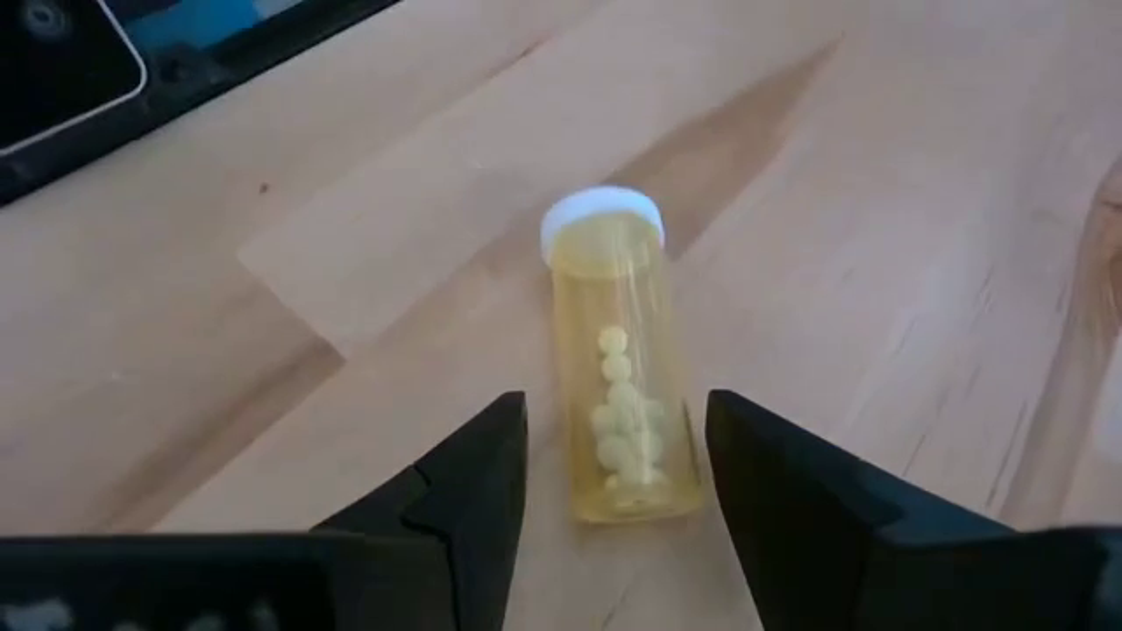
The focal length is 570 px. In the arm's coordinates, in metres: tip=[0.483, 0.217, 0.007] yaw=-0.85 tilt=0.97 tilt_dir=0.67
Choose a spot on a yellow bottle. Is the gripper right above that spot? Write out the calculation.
Yellow bottle: pixel (619, 368)
Going straight down, the gripper lands at: (625, 417)
Offset right in the picture ~ -0.001 m
Offset up in the picture ~ 0.010 m
Picture right, in the arm's axes = (cos(yaw), sin(yaw)) = (cos(-0.85), sin(-0.85)) = (0.660, -0.751)
Picture up, in the arm's axes = (-sin(yaw), cos(yaw)) = (0.751, 0.660)
Move = offset right * picture right + offset up * picture up = -0.001 * (0.660, -0.751) + 0.010 * (0.751, 0.660) = (0.007, 0.007) m
Target = tip + move = (0.483, 0.217) + (0.007, 0.007) = (0.490, 0.224) m
Length of the move = sqrt(0.007**2 + 0.007**2) = 0.010 m
Lined up (within 0.02 m)? 0.010 < 0.02, so yes
